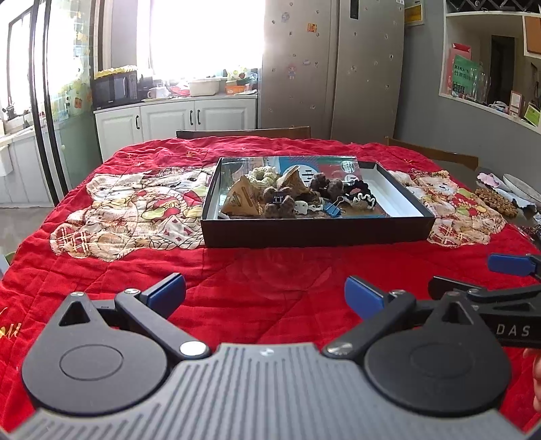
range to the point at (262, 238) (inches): 11.6
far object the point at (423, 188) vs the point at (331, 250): point at (423, 188)
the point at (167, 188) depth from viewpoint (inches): 17.1
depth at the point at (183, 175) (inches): 18.5
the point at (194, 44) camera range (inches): 70.3
